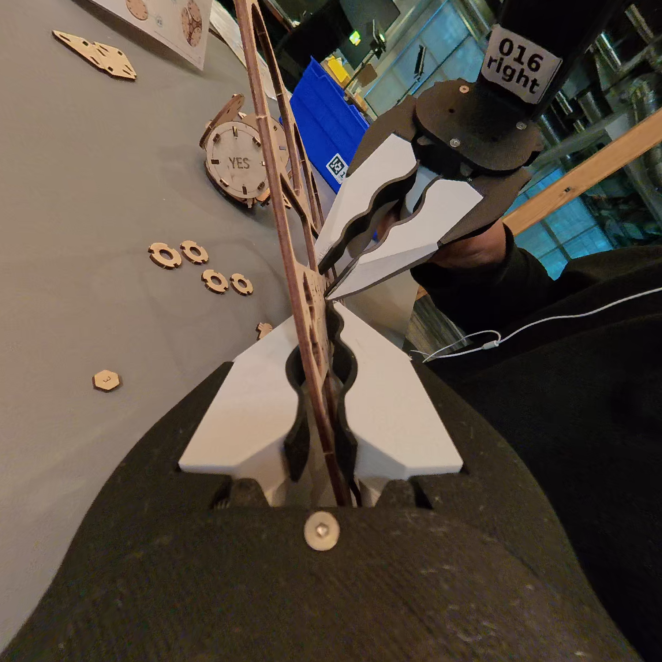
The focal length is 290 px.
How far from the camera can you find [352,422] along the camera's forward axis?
0.074 meters

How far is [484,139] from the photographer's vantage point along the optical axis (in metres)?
0.167

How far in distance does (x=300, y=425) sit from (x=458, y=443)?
38 mm

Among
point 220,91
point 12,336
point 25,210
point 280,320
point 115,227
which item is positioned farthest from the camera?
point 220,91

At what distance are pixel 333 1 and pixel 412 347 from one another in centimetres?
213.4

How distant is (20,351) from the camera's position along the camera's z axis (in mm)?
102

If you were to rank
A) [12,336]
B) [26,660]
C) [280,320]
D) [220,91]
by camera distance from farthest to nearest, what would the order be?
[220,91], [280,320], [12,336], [26,660]

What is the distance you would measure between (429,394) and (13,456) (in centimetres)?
12.6

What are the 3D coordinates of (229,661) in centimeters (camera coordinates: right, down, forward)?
(-1.3, 4.2, 3.8)

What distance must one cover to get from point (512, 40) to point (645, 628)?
271 millimetres

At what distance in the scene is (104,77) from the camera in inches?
8.57

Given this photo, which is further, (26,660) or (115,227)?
(115,227)

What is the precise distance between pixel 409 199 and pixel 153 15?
31.8 centimetres

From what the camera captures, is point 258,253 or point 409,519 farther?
point 258,253

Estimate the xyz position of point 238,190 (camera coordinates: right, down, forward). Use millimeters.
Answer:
(-77, -116, 243)

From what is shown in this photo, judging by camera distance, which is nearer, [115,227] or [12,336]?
[12,336]

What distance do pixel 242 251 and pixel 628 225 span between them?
602.9cm

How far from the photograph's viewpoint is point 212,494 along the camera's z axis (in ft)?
0.192

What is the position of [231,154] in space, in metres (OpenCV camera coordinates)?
(-0.077, -0.135, 0.226)

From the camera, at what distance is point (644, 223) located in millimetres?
3963

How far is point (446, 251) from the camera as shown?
214 mm

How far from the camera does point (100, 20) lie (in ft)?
0.839

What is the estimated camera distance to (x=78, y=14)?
9.32 inches
